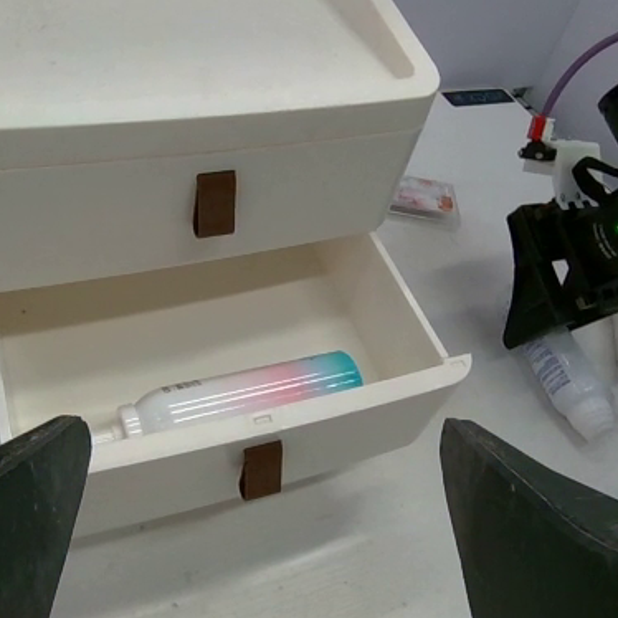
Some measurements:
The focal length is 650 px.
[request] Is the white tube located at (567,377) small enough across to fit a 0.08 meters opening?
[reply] Yes.
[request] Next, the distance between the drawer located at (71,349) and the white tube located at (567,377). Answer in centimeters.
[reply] Approximately 39.3 centimeters.
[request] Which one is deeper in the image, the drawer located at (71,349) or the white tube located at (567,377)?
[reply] The white tube.
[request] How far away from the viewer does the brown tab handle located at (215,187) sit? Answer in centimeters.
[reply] Approximately 32.6 centimeters.
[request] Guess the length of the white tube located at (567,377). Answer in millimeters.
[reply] Approximately 91 millimeters.
